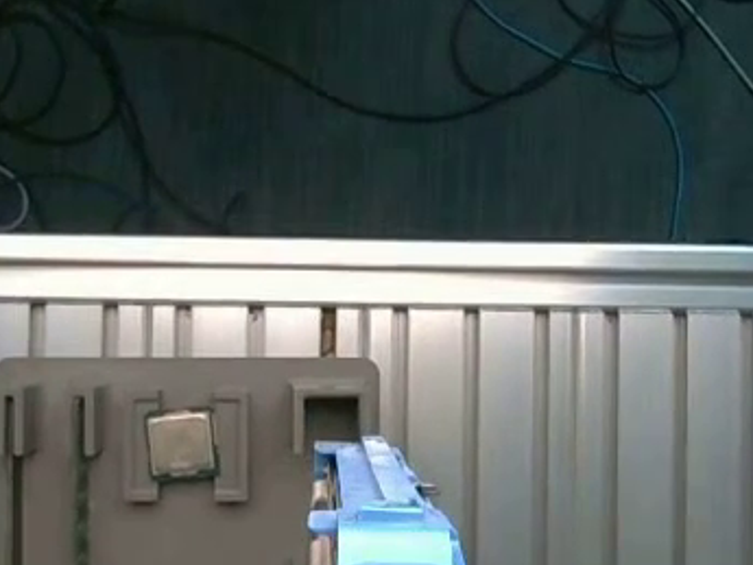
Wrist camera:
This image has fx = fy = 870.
**In a selfie-style mirrored version of this photo, is the grey moulded fixture plate at (68, 415) on the left side?
Options: no | yes**
no

**Compared with the spot now at the image centre, does the grey moulded fixture plate at (68, 415) slip out of the picture earlier or later when the camera turns right?
Options: later | earlier**
earlier

